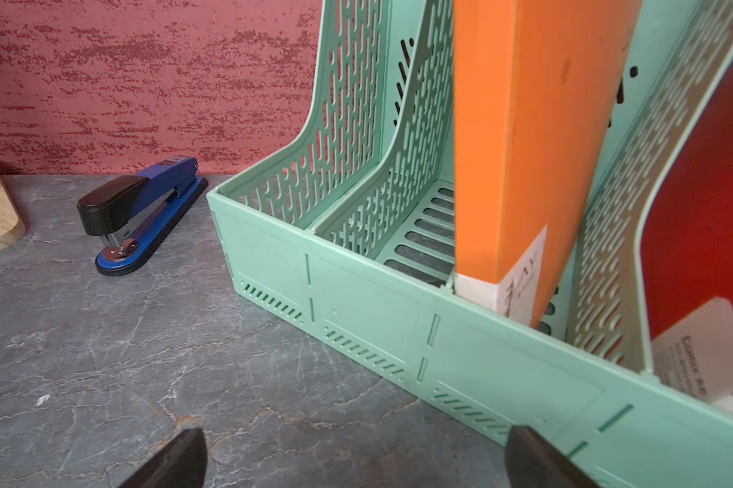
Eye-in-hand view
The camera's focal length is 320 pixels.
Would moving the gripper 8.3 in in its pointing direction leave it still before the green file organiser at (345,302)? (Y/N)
N
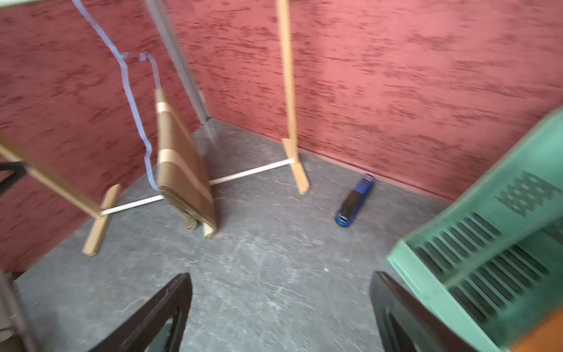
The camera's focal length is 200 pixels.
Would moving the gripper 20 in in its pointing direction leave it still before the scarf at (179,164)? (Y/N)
N
